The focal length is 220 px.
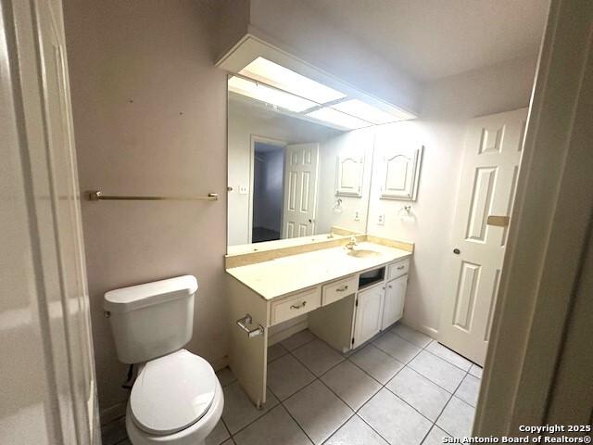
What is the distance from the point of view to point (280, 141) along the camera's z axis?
6.41ft

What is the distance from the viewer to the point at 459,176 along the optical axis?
6.41ft

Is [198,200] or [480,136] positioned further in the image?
[480,136]

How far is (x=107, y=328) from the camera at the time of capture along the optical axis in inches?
49.2

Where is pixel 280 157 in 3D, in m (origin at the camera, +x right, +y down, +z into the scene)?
(-0.15, -0.58, 1.98)

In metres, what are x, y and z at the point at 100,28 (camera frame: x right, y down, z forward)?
(-0.95, -0.94, 1.07)

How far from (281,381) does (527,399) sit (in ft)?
5.53

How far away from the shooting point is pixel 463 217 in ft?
6.30

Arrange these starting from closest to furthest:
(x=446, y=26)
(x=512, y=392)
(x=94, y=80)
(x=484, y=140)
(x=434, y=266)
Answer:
(x=512, y=392) → (x=94, y=80) → (x=446, y=26) → (x=484, y=140) → (x=434, y=266)

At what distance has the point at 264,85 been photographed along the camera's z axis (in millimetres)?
1587

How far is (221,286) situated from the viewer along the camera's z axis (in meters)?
1.64

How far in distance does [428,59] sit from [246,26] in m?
1.48

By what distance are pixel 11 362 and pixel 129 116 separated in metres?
1.33

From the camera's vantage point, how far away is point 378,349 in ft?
6.63

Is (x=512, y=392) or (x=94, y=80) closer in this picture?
(x=512, y=392)

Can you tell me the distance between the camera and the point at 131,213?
4.10 feet

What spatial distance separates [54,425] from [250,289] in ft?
3.55

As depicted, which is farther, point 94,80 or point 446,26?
point 446,26

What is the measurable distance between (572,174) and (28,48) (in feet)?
2.41

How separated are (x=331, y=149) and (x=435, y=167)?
1019 mm

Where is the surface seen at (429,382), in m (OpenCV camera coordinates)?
(1.02, 1.22, 1.69)

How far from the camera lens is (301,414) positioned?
55.3 inches

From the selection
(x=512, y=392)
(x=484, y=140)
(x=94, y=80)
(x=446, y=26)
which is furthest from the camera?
(x=484, y=140)
